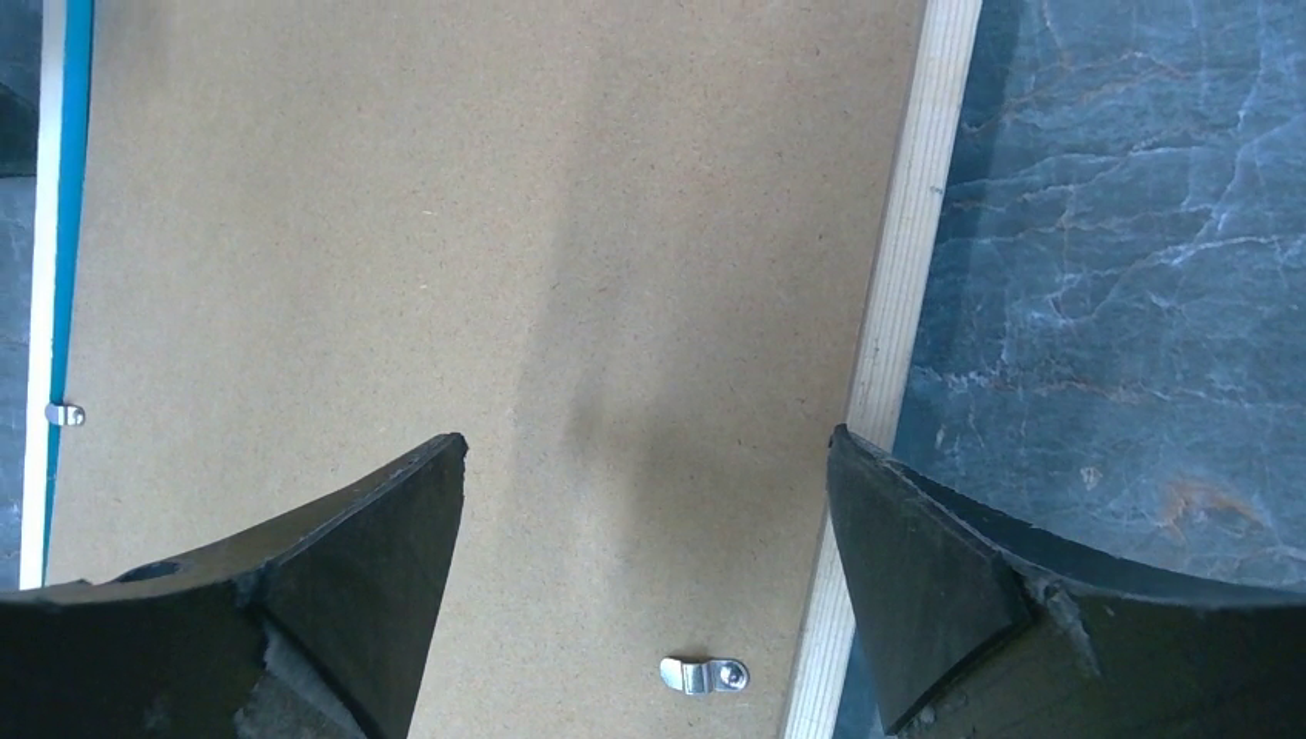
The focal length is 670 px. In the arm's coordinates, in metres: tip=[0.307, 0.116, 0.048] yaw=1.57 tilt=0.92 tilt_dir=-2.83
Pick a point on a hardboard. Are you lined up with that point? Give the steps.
Hardboard: at (492, 222)
Where the gripper would land if lowered vertically: (682, 433)
Error right in the image ≈ -0.058 m
Error up in the image ≈ 0.059 m
Image right, in the arm's axes = (cos(yaw), sin(yaw)) = (cos(1.57), sin(1.57)) = (0.001, 1.000)
Image up, in the arm's axes = (-sin(yaw), cos(yaw)) = (-1.000, 0.001)
Move = error right * image right + error up * image up = -0.058 * (0.001, 1.000) + 0.059 * (-1.000, 0.001) = (-0.059, -0.058) m
New position = tip + move = (0.307, 0.116) + (-0.059, -0.058) = (0.248, 0.058) m
Length of the move = sqrt((-0.059)^2 + (-0.058)^2) = 0.083 m
Lined up (within 0.02 m)? 0.083 >= 0.02, so no
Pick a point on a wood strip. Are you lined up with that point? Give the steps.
Wood strip: at (900, 270)
Where the gripper would land if lowered vertically: (682, 433)
Error right in the image ≈ 0.054 m
Error up in the image ≈ 0.040 m
Image right, in the arm's axes = (cos(yaw), sin(yaw)) = (cos(1.57), sin(1.57)) = (0.001, 1.000)
Image up, in the arm's axes = (-sin(yaw), cos(yaw)) = (-1.000, 0.001)
Move = error right * image right + error up * image up = 0.054 * (0.001, 1.000) + 0.040 * (-1.000, 0.001) = (-0.040, 0.054) m
New position = tip + move = (0.307, 0.116) + (-0.040, 0.054) = (0.267, 0.170) m
Length of the move = sqrt((-0.040)^2 + 0.054^2) = 0.067 m
Lined up (within 0.02 m)? 0.067 >= 0.02, so no
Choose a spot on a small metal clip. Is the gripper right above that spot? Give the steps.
Small metal clip: at (718, 676)
Where the gripper would land if lowered vertically: (682, 433)
Error right in the image ≈ 0.010 m
Error up in the image ≈ -0.064 m
Image right, in the arm's axes = (cos(yaw), sin(yaw)) = (cos(1.57), sin(1.57)) = (0.001, 1.000)
Image up, in the arm's axes = (-sin(yaw), cos(yaw)) = (-1.000, 0.001)
Move = error right * image right + error up * image up = 0.010 * (0.001, 1.000) + (-0.064) * (-1.000, 0.001) = (0.064, 0.010) m
New position = tip + move = (0.307, 0.116) + (0.064, 0.010) = (0.371, 0.126) m
Length of the move = sqrt(0.064^2 + 0.010^2) = 0.065 m
Lined up (within 0.02 m)? 0.065 >= 0.02, so no
